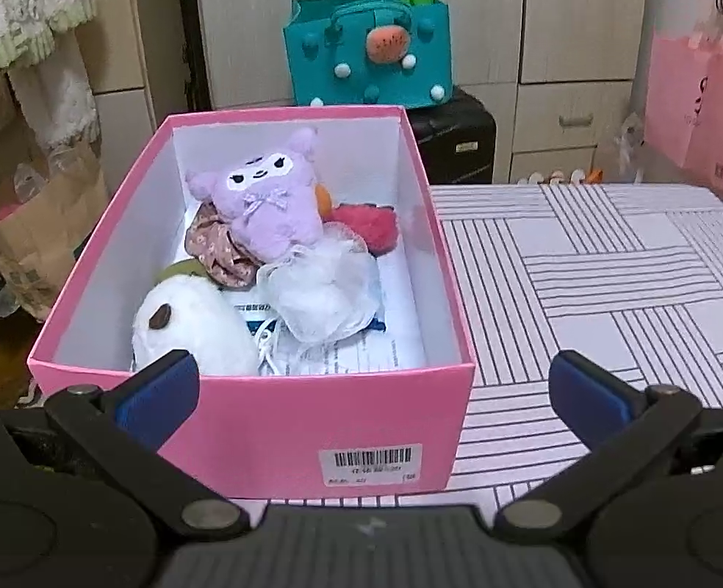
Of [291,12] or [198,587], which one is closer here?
[198,587]

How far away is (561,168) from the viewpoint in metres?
1.358

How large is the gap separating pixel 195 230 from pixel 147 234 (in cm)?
3.8

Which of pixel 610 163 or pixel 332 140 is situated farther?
pixel 610 163

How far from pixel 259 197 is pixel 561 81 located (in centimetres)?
108.7

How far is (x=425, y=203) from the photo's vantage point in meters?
0.326

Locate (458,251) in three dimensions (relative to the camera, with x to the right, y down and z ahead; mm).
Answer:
(83, -36, 464)

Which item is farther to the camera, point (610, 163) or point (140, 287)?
point (610, 163)

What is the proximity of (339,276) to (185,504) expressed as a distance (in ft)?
0.963

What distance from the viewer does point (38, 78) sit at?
37.81 inches

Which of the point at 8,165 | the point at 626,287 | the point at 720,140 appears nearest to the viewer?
the point at 626,287

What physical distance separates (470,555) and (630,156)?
1.385 metres

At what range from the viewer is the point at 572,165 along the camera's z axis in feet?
4.442

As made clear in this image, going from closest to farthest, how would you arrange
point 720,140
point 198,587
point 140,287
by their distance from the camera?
point 198,587 → point 140,287 → point 720,140

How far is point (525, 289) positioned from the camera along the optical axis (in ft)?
1.385

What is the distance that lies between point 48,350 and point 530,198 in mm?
452

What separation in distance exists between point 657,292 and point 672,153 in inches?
30.55

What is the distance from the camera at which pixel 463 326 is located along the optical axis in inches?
9.41

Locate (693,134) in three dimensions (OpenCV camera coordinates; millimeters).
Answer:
(674, -303, 929)

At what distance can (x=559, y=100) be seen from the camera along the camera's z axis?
1220 millimetres

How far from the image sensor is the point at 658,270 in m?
0.433

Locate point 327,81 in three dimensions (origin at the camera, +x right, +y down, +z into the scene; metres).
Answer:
(-0.061, -0.375, 0.918)

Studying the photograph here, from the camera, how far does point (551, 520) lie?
5.9 centimetres
